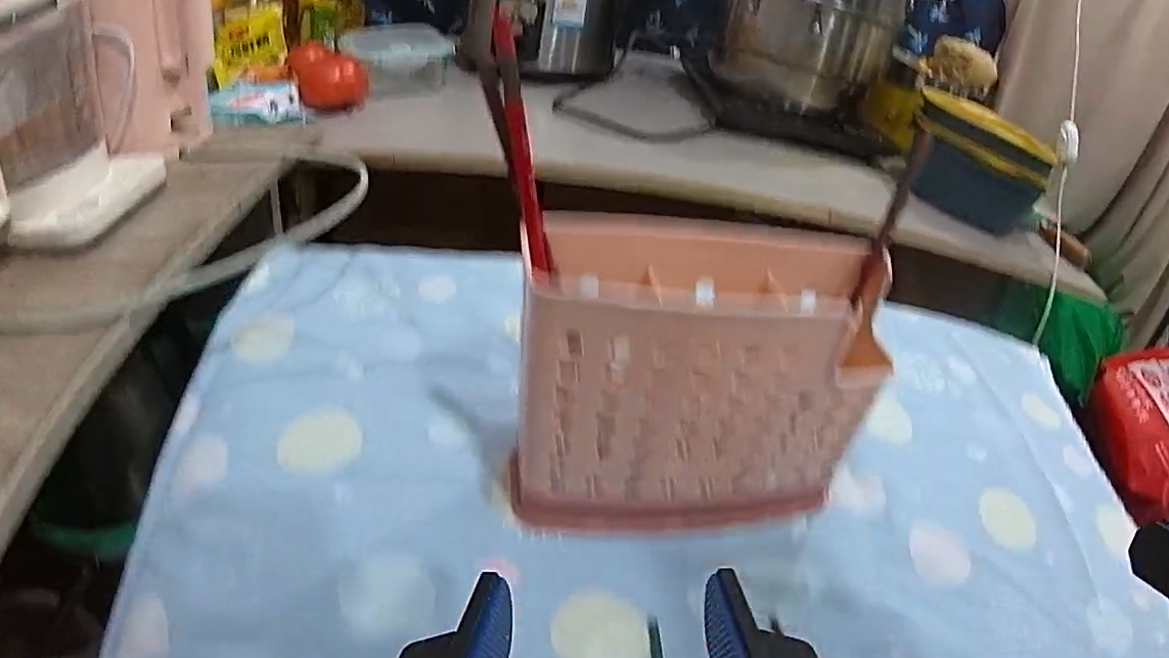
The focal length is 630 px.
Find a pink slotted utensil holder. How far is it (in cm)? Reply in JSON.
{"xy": [687, 403], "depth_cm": 27.3}
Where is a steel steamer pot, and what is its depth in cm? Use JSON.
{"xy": [820, 4], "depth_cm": 64.0}
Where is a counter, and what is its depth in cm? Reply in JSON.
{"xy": [605, 137], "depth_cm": 68.0}
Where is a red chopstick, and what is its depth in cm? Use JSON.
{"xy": [519, 168], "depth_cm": 24.6}
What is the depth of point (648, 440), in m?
0.288
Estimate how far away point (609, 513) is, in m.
0.321
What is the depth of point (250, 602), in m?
0.263
